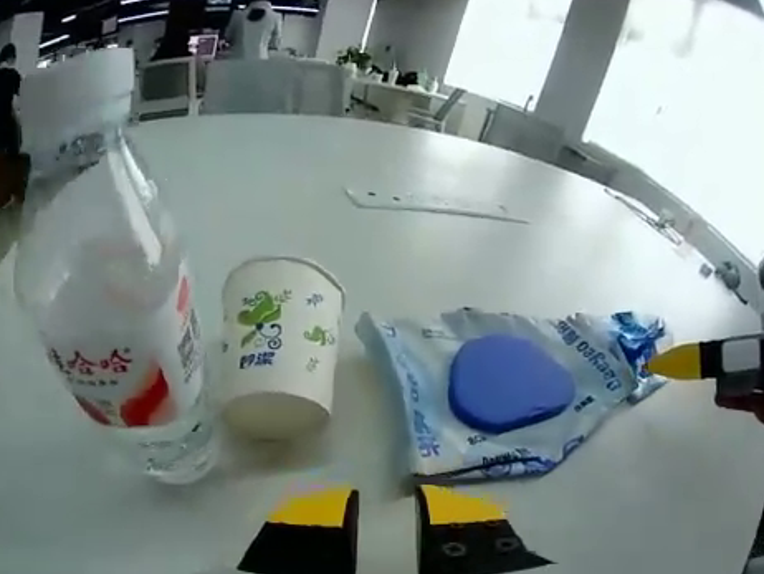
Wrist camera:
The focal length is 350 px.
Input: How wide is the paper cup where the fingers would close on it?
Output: Something like 57 millimetres.
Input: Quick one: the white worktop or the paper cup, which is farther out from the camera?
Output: The white worktop is the more distant one.
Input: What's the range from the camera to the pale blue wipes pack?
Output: It's about 219 millimetres away.
